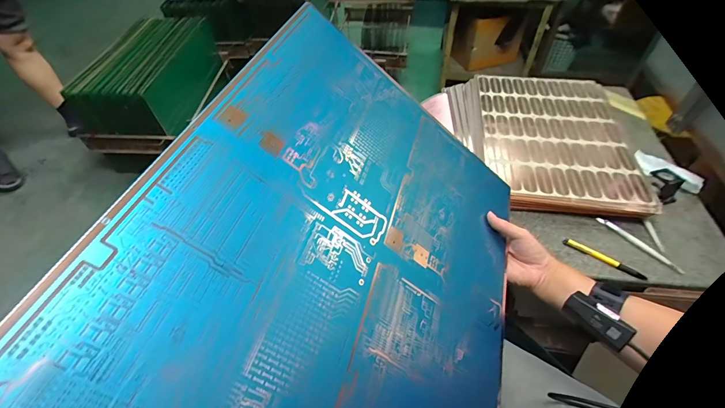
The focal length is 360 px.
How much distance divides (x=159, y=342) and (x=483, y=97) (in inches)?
34.98

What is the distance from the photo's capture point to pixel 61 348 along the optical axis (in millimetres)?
194

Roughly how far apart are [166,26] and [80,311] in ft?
5.96

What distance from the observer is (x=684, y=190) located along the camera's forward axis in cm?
71.3

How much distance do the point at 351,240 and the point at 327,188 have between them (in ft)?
0.19

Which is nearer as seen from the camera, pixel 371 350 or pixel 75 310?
pixel 75 310

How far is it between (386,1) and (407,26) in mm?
411

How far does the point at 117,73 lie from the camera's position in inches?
56.23

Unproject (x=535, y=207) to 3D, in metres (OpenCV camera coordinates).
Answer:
(0.333, 0.006, 0.685)

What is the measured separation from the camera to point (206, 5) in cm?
174.4

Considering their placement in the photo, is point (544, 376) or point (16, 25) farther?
point (16, 25)

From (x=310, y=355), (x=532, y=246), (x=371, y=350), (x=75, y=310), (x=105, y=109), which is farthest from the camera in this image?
(x=105, y=109)

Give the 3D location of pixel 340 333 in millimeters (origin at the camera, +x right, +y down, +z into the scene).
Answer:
(-19, 110, 303)

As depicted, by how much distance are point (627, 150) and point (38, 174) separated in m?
2.08

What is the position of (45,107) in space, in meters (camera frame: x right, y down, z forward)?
(-1.402, -0.427, 1.576)

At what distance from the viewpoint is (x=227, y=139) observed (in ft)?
0.99

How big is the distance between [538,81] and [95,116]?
4.831ft

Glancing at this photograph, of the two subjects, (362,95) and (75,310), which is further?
(362,95)

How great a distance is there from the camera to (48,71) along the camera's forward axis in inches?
59.26

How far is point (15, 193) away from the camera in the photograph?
4.793ft

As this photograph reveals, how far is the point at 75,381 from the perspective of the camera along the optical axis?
0.19m

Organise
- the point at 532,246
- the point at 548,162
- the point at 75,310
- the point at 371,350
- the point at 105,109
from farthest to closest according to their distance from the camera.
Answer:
1. the point at 105,109
2. the point at 548,162
3. the point at 532,246
4. the point at 371,350
5. the point at 75,310

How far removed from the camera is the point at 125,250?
0.23 m
